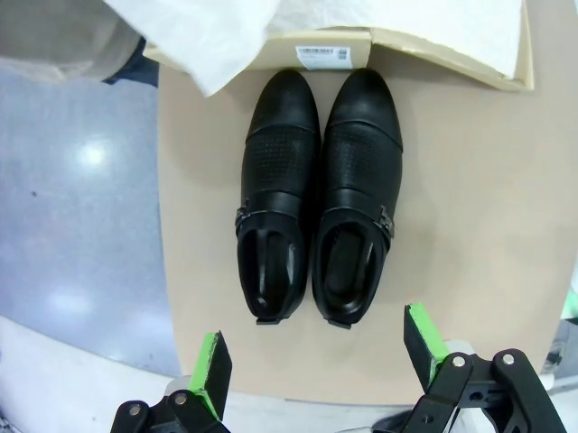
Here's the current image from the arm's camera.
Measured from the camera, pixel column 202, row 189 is 41.4 centimeters away.
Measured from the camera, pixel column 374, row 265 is 31.8 centimeters away.
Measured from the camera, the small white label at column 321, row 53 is 28.1 centimeters away.
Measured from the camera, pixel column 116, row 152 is 141.7 centimeters away.
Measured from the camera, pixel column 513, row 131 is 33.5 centimeters away.
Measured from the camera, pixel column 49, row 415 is 171.5 centimeters away.
